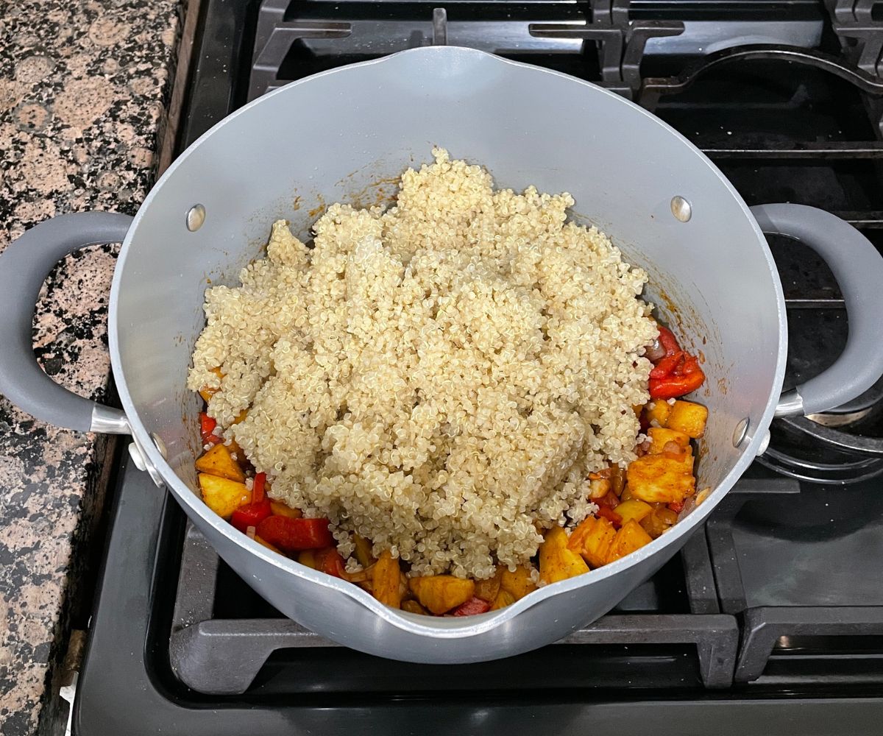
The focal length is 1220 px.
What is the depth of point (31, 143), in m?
0.61
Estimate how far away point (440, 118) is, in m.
0.57
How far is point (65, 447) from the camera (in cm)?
52.9
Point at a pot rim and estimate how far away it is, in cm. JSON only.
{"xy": [357, 592], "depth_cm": 40.6}
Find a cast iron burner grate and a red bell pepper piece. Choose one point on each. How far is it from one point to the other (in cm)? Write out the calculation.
Cast iron burner grate: at (270, 636), depth ≈ 47.6 cm
Red bell pepper piece: at (295, 533), depth ≈ 50.4 cm
Offset across the image ≈ 3.7 cm
Depth offset = 50.4 − 47.6 = 2.8 cm
Straight-line distance = √(offset across the image² + depth offset²) = √(3.7² + 2.8²) = 4.6 cm
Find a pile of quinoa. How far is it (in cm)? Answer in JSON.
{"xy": [435, 369], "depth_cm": 51.8}
